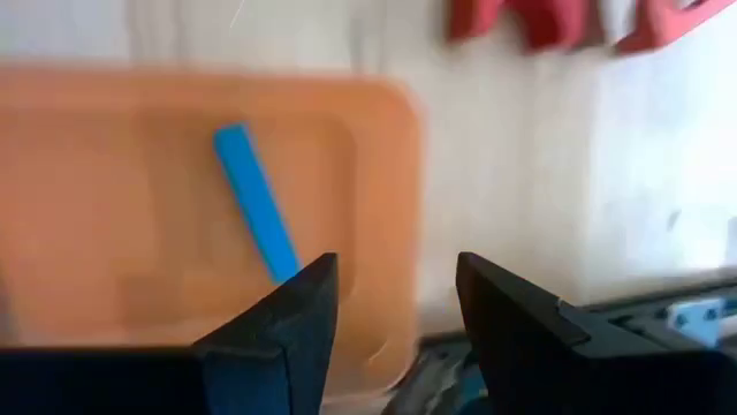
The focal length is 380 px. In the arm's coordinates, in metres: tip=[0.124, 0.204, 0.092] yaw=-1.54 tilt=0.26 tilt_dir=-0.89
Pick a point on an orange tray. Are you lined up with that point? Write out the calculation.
Orange tray: at (131, 265)
Spot straight below the gripper: (349, 204)
Gap right in the picture ≈ -0.109 m
Gap up in the picture ≈ -0.025 m
Picture right, in the arm's axes = (cos(yaw), sin(yaw)) = (cos(-1.54), sin(-1.54)) = (0.031, -1.000)
Picture up, in the arm's axes = (-sin(yaw), cos(yaw)) = (1.000, 0.031)
Move = gap right × picture right + gap up × picture up = -0.109 × (0.031, -1.000) + (-0.025) × (1.000, 0.031) = (-0.028, 0.108) m
Target = tip + move = (0.124, 0.204) + (-0.028, 0.108) = (0.096, 0.312) m
Distance to move = √((-0.028)² + 0.108²) = 0.112 m
Lined up (within 0.02 m)? 0.112 ≥ 0.02, so no
